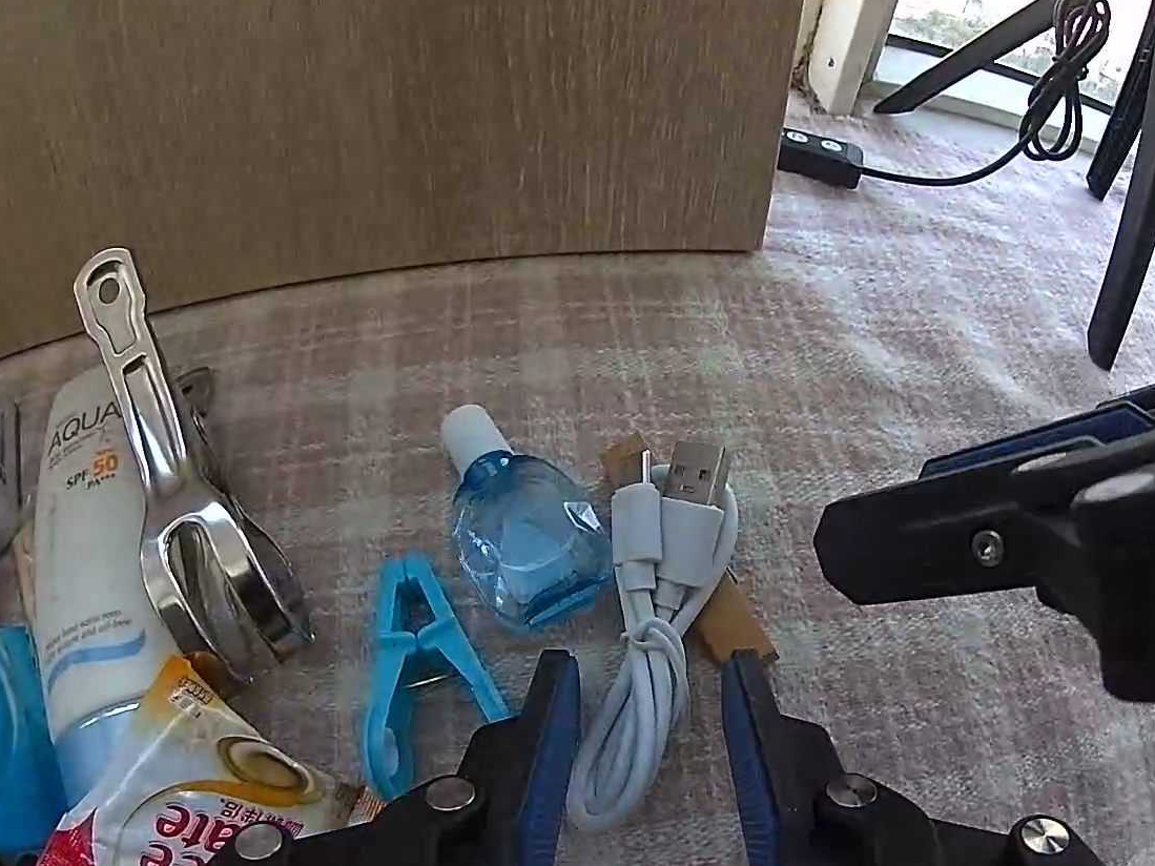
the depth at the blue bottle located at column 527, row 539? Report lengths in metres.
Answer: 0.131 metres or so.
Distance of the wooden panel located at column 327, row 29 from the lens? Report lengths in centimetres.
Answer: Roughly 11.7 centimetres from the viewpoint.
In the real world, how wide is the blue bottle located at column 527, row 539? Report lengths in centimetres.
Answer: 2.9 centimetres
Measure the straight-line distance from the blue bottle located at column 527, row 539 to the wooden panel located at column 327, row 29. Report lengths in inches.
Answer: 5.5 inches
